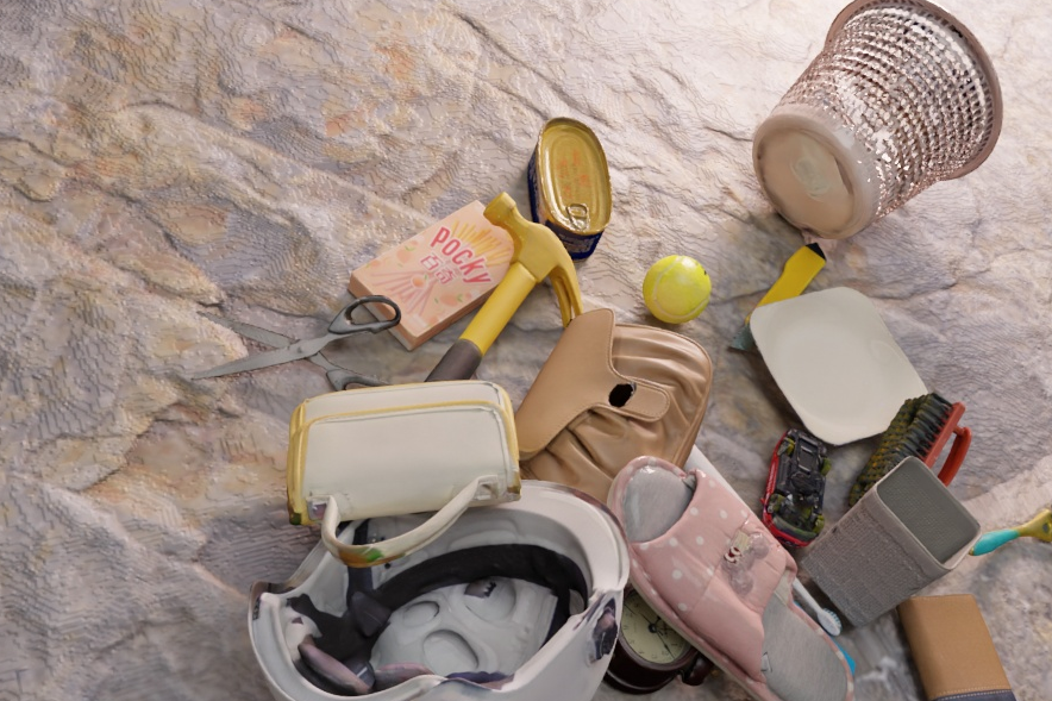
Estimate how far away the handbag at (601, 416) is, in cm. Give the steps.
Edges: (653, 326), (595, 499)
Physical size parallel to the image plane ≈ 15.2 cm
Size in pixels = √((653 - 595)² + (499 - 326)²) = 182 px
Focal length ≈ 1090 px
Depth = focal length · physical size / size in pixels = 1090 · 15.2 / 182 = 91.0 cm
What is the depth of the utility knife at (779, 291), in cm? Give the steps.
Edges: (820, 244), (735, 350)
Physical size parallel to the image plane ≈ 13.8 cm
Size in pixels = √((820 - 735)² + (350 - 244)²) = 136 px
Depth = focal length · physical size / size in pixels = 1090 · 13.8 / 136 = 110.6 cm
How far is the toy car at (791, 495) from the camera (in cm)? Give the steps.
Edges: (801, 430), (789, 548)
Physical size parallel to the image plane ≈ 10.5 cm
Size in pixels = √((801 - 789)² + (548 - 430)²) = 119 px
Depth = focal length · physical size / size in pixels = 1090 · 10.5 / 119 = 96.2 cm
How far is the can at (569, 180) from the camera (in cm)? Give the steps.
Edges: (564, 117), (575, 261)
Physical size parallel to the image plane ≈ 14.2 cm
Size in pixels = √((575 - 564)² + (261 - 117)²) = 144 px
Depth = focal length · physical size / size in pixels = 1090 · 14.2 / 144 = 107.5 cm
